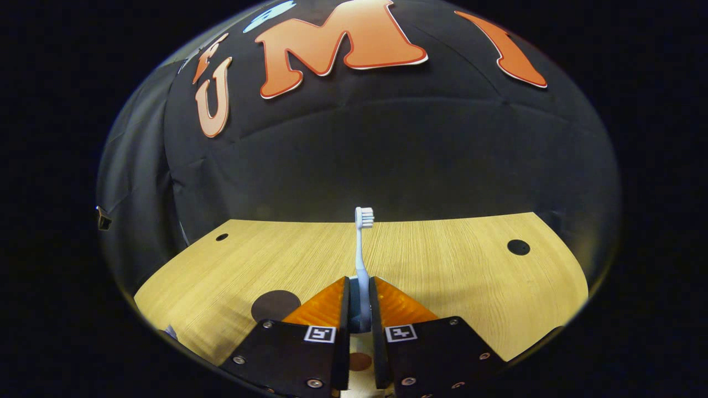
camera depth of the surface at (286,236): 42.3 cm
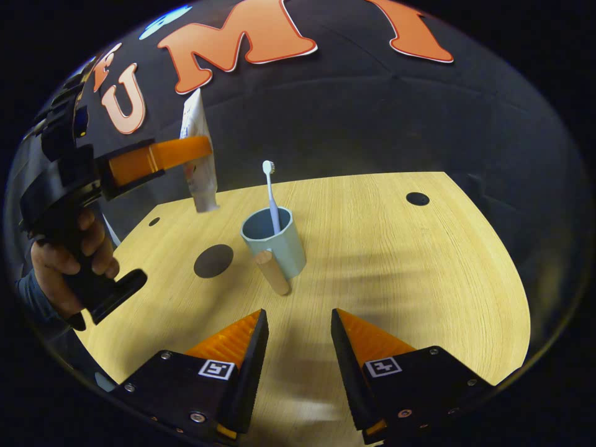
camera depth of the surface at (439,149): 35.3 cm
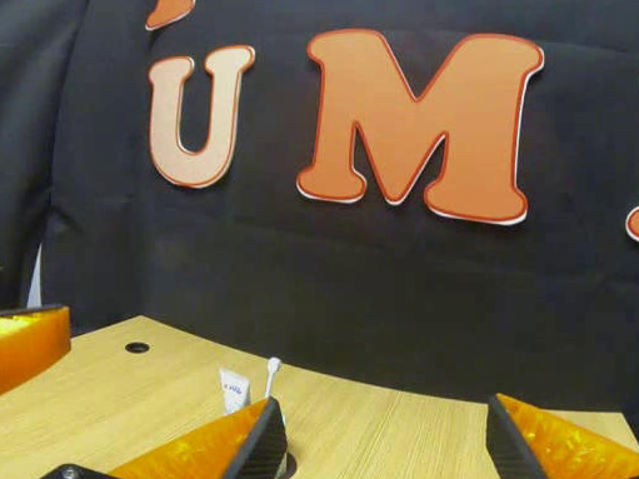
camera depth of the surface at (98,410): 55.4 cm
